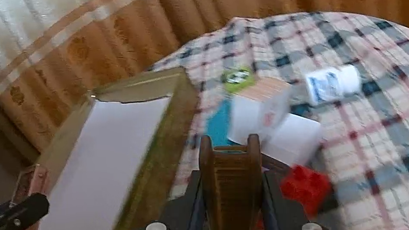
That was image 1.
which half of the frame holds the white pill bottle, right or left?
Right
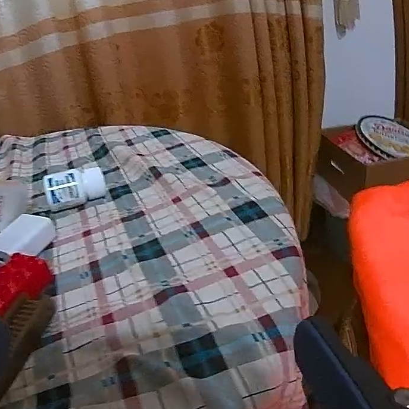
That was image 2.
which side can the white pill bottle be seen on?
Left
